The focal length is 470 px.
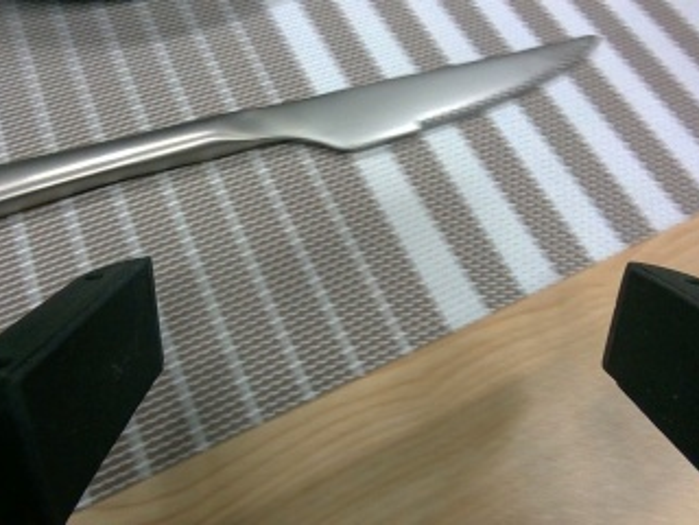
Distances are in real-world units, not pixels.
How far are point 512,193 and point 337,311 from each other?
0.200ft

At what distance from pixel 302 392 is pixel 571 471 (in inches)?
2.46

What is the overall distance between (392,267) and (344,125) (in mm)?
44

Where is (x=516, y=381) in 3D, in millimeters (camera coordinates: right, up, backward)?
(40, -28, -113)

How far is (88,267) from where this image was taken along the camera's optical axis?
116mm

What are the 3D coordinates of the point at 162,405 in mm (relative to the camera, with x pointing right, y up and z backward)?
(-42, -32, -104)

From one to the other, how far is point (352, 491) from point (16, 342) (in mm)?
72

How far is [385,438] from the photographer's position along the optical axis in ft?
0.347

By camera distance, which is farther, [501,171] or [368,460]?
[501,171]

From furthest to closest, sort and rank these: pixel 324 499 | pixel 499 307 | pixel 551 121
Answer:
pixel 551 121, pixel 499 307, pixel 324 499

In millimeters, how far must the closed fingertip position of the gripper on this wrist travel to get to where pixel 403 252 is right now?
16

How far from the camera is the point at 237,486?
3.91 inches

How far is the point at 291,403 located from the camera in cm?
10.7

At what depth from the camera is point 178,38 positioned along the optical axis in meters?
0.148

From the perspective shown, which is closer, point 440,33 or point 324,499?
point 324,499

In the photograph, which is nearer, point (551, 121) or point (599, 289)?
point (599, 289)

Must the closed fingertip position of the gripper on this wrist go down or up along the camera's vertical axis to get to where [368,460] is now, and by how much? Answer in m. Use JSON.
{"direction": "down", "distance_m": 0.037}

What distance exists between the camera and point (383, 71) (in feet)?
0.489

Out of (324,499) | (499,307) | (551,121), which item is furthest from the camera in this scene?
(551,121)

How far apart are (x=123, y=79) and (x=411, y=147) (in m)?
0.089

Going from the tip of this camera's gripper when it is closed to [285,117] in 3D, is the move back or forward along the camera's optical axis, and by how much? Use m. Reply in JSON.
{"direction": "forward", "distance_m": 0.020}

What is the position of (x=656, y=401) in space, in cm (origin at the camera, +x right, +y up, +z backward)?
(5.1, -2.3, -8.0)

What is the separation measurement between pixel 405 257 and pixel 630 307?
5.4 centimetres

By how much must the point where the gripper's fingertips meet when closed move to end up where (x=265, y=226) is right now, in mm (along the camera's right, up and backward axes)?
(-30, 16, -11)

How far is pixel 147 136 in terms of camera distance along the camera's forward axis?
12.5 cm

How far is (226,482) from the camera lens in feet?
0.326

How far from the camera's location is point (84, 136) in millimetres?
130
